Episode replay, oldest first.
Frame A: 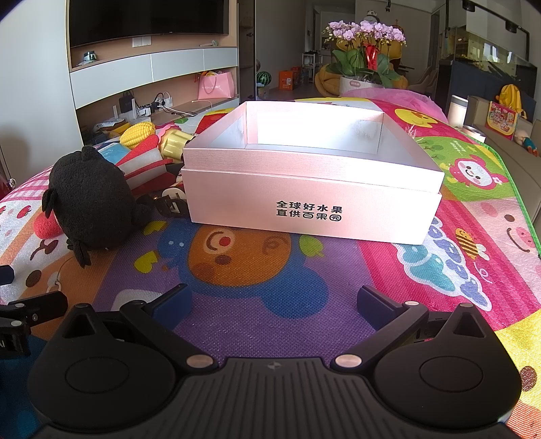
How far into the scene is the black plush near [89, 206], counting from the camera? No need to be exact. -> Its depth is about 15cm.
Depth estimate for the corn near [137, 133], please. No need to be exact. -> Its depth is about 27cm.
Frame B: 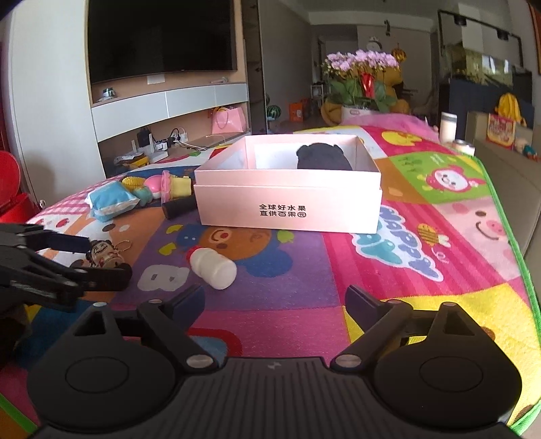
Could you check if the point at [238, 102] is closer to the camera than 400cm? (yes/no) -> yes
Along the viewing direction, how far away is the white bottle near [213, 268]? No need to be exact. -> 19cm, roughly.
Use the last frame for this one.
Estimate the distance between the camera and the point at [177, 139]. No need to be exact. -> It's roughly 193cm from the lens.
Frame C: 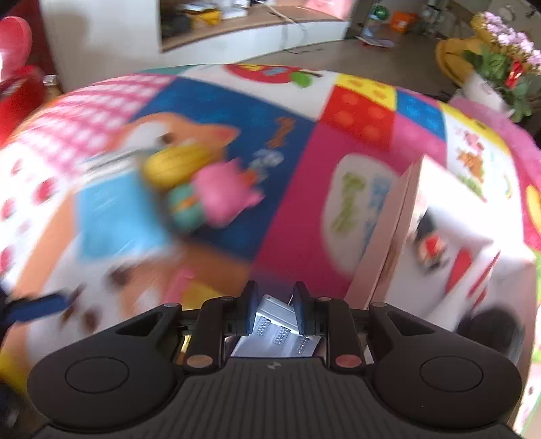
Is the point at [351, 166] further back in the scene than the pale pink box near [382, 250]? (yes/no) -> yes
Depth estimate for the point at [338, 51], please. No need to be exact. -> I'd say 155cm.
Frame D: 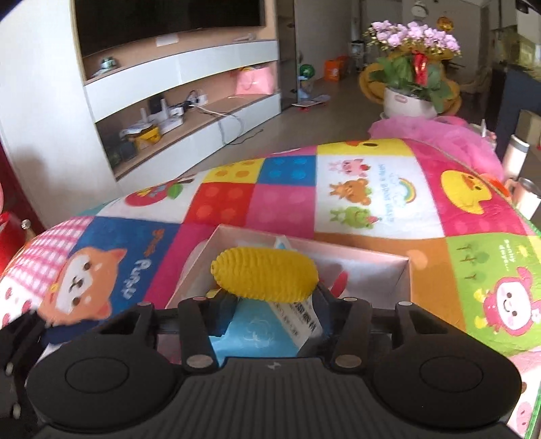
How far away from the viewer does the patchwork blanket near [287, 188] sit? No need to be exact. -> The camera is 40cm from the patchwork blanket near [287, 188].
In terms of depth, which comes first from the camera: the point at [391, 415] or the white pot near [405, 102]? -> Pretty sure it's the point at [391, 415].
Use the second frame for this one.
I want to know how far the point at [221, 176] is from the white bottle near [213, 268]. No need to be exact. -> Around 11cm.
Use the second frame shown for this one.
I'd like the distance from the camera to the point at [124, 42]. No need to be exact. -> The camera is 102cm from the point at [124, 42].
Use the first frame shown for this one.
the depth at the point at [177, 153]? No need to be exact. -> I'd say 28cm.
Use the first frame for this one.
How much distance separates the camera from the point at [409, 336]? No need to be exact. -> Looks like 7cm.
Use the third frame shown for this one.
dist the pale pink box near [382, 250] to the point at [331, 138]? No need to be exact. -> roughly 15cm
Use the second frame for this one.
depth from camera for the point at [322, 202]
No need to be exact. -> 25cm from the camera.
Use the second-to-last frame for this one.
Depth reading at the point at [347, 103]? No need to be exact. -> I'd say 30cm.
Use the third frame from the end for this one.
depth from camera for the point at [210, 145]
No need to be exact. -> Looks like 191cm.
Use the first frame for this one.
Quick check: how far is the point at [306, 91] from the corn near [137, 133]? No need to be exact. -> My estimate is 390cm.
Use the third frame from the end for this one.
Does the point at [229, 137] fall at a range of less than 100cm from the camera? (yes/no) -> no
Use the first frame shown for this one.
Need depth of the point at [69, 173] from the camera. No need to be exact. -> The depth is 14cm.
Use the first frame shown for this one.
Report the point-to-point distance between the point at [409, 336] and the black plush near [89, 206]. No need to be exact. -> It comes to 20cm.
